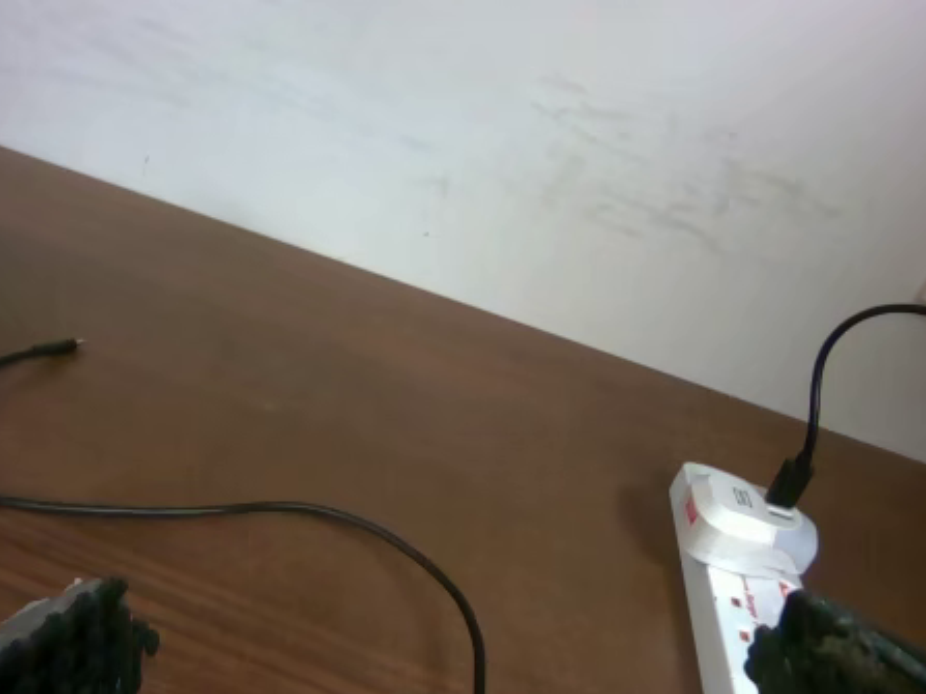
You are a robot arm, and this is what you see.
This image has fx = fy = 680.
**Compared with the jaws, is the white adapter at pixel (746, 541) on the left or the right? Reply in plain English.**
Right, judging by the image.

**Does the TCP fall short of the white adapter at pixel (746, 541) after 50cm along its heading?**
No

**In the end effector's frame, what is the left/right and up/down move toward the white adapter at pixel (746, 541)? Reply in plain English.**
It's 15.0cm right and 15.6cm down.

